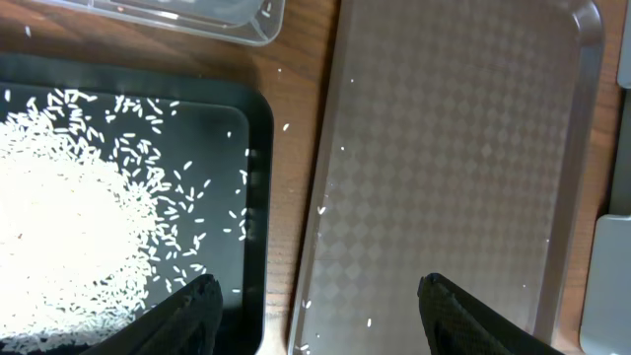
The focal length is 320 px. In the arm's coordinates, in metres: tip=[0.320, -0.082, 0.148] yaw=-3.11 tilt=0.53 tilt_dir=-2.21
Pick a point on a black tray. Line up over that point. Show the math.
Black tray: pixel (222, 107)
Going straight down, the gripper lands at: (244, 213)
Offset right in the picture ≈ -0.017 m
Offset up in the picture ≈ 0.077 m
Picture right, in the arm's axes = (cos(yaw), sin(yaw)) = (cos(-3.11), sin(-3.11)) = (-1.000, -0.032)
Picture up, in the arm's axes = (-sin(yaw), cos(yaw)) = (0.032, -1.000)
Move = offset right * picture right + offset up * picture up = -0.017 * (-1.000, -0.032) + 0.077 * (0.032, -1.000) = (0.019, -0.076) m
New position = tip + move = (0.320, -0.082) + (0.019, -0.076) = (0.339, -0.158) m
Length of the move = sqrt(0.019^2 + (-0.076)^2) = 0.078 m
Lined up to begin with (within 0.02 m)? 0.078 >= 0.02, so no
